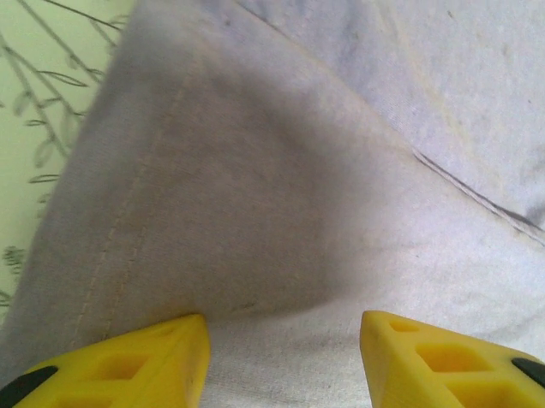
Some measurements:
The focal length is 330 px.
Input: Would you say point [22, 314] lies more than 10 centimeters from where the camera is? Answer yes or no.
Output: No.
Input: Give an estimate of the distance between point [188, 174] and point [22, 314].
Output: Around 5.1 centimeters, point to point.
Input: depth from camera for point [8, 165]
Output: The depth is 7.5 centimeters.
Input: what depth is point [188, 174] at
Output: It's roughly 9.3 centimeters from the lens.
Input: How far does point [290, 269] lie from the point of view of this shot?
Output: Point [290, 269] sits about 10.7 centimeters away.
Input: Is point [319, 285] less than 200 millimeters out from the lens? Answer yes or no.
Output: Yes.
